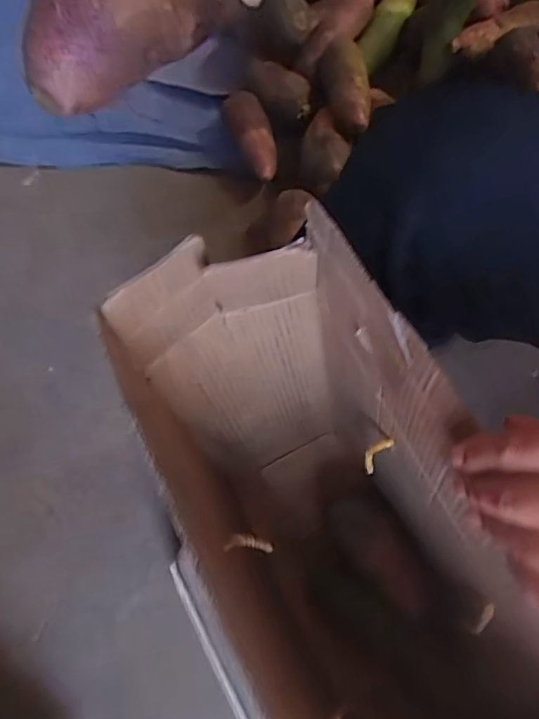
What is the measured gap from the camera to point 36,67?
25.6cm

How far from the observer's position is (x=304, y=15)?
3.089 feet

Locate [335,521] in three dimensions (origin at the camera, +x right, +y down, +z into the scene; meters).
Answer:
(0.068, 0.159, 0.503)

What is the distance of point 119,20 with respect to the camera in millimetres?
257

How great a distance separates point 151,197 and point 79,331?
0.24 m

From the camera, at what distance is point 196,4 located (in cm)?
28.7

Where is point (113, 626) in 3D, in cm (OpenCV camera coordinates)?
(-17.5, 32.2, 65.8)

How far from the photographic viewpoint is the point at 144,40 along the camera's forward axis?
270 mm

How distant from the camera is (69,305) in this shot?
89.9cm

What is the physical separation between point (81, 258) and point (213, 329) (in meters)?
0.58

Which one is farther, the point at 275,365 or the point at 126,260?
the point at 126,260

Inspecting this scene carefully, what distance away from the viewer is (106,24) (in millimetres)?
254

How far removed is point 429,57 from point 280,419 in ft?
2.43

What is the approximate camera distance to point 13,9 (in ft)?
4.13

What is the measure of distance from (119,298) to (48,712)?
64.0 centimetres

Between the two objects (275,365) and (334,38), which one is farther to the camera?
(334,38)

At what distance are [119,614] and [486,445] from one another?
0.59 m

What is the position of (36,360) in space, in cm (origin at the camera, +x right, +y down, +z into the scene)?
(-31.8, 1.3, 87.1)

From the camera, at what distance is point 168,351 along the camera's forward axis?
371 millimetres

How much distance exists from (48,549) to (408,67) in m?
0.93
